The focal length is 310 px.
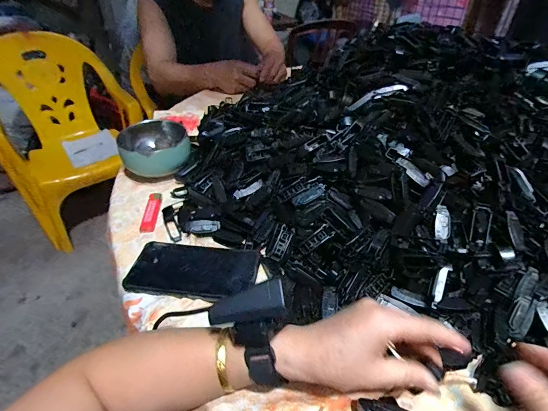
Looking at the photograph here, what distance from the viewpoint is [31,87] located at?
131.9cm

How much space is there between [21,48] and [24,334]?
3.760 ft

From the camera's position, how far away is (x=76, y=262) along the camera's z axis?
137.4 cm

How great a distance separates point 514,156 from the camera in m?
0.405

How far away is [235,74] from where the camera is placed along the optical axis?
2.751 ft

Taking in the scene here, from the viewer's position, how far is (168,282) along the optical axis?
0.382m

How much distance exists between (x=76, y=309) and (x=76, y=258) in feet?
0.765

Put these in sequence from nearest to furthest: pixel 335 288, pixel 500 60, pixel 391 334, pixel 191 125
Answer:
pixel 391 334, pixel 335 288, pixel 500 60, pixel 191 125

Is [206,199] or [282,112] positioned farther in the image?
[282,112]

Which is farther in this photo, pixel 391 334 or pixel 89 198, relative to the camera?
pixel 89 198

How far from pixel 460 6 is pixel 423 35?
223.5 cm

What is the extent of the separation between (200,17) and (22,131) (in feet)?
4.283

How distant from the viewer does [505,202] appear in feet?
1.252

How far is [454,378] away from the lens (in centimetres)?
31.7

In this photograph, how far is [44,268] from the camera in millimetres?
1316

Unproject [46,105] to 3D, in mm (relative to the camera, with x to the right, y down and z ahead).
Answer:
(-1043, -459, 1410)

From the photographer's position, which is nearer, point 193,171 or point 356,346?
point 356,346

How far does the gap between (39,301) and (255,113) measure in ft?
4.141

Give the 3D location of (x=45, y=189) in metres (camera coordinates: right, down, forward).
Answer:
(-0.914, -0.066, 1.232)

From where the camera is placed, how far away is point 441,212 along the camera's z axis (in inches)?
14.37

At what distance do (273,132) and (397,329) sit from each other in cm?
36.8

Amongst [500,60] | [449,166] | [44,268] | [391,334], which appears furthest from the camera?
[44,268]

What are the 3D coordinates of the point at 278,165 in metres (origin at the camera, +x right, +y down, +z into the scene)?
(0.008, -0.063, 0.480)
